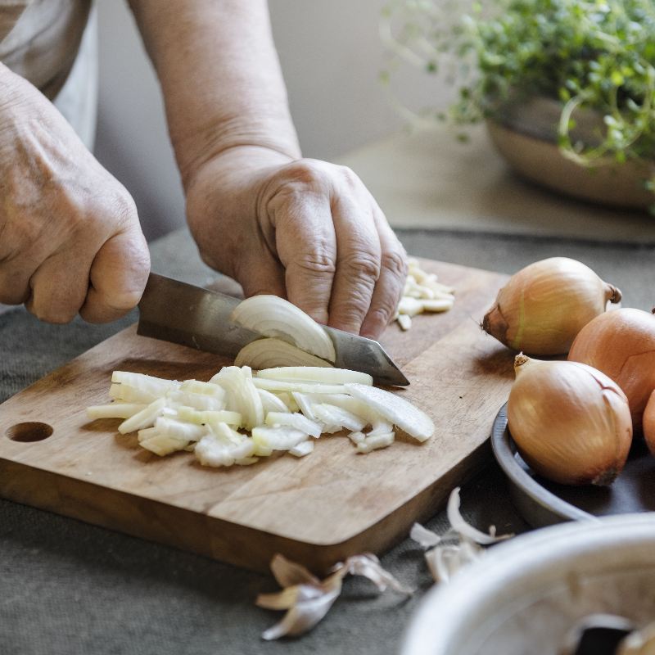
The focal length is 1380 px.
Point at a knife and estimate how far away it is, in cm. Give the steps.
Location: (228, 336)
Edge pixels: (139, 302), (407, 381)
Apparent span = sqrt((407 - 139)^2 + (381 - 302)^2) = 279 px
Real span ≈ 17.0 cm
Distance = focal length * real span / apparent span = 1380 * 17.0 / 279 = 84.1 cm
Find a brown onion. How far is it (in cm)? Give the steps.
Location: (548, 306)
Edge pixels: (485, 331), (603, 282)
Apparent span = sqrt((603 - 485)^2 + (331 - 282)^2) = 128 px
Real span ≈ 7.6 cm
Distance = focal length * real span / apparent span = 1380 * 7.6 / 128 = 81.9 cm
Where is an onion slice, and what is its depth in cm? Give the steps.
Location: (316, 375)
Edge pixels: (257, 372), (372, 378)
Apparent span = sqrt((372 - 257)^2 + (378 - 372)^2) = 115 px
Real span ≈ 6.6 cm
Distance = focal length * real span / apparent span = 1380 * 6.6 / 115 = 79.2 cm
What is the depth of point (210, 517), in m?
0.679
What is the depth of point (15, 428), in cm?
76.6
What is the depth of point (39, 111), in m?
0.809
